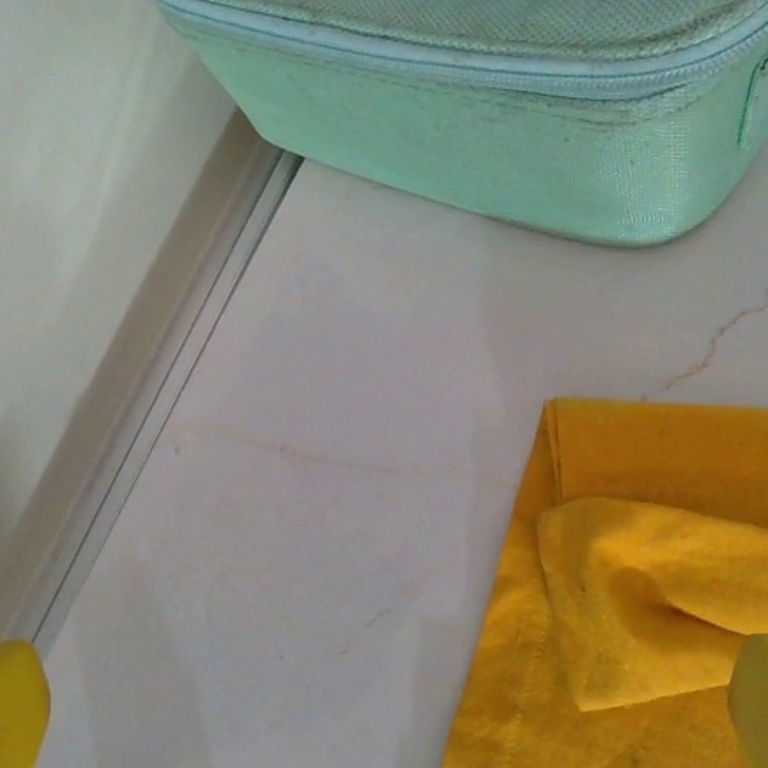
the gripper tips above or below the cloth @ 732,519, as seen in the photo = below
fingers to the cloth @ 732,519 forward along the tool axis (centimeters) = 10.4
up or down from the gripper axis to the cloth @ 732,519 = down
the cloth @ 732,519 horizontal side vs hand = right
